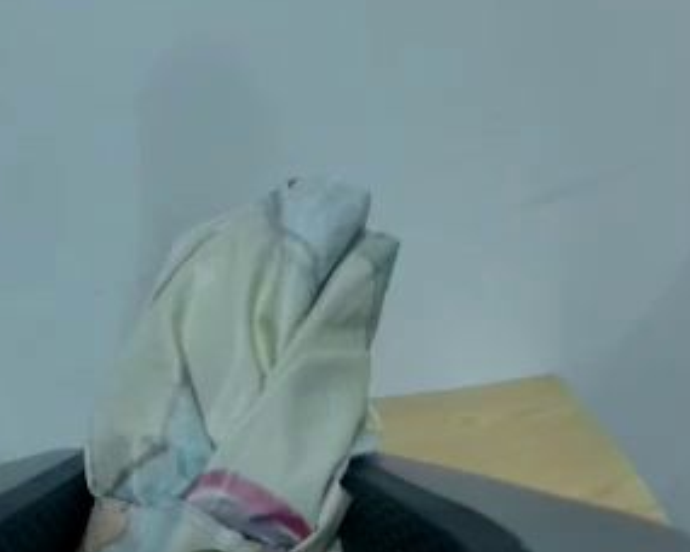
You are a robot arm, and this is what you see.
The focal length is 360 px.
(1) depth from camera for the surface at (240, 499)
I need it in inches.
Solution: 2.8
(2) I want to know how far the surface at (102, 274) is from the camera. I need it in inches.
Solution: 21.8
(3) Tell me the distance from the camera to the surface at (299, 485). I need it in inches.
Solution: 3.1
